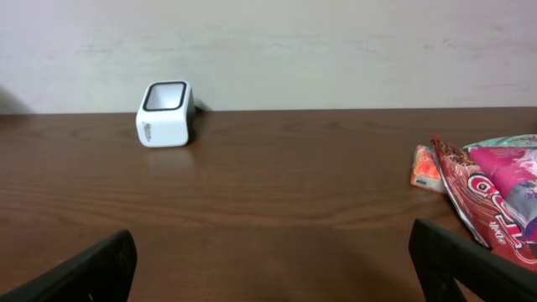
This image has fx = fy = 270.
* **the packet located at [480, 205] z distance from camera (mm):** 300
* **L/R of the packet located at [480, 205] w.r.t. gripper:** right
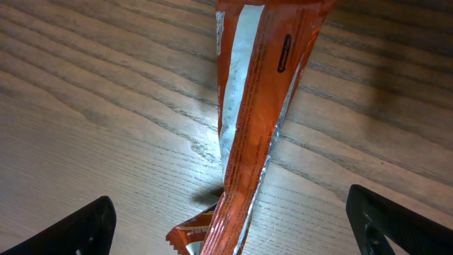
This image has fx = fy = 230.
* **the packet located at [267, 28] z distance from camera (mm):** 90
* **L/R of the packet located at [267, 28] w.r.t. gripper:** right
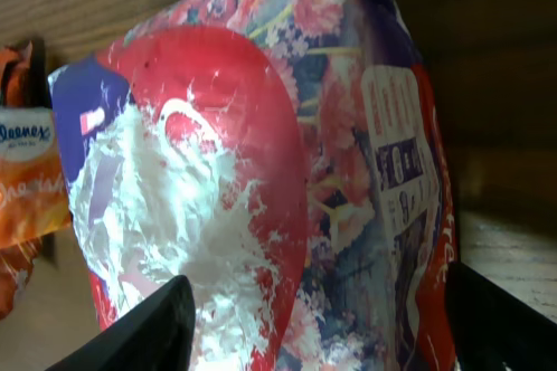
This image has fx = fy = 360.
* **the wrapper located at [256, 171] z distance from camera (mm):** 80
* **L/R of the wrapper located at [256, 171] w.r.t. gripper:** left
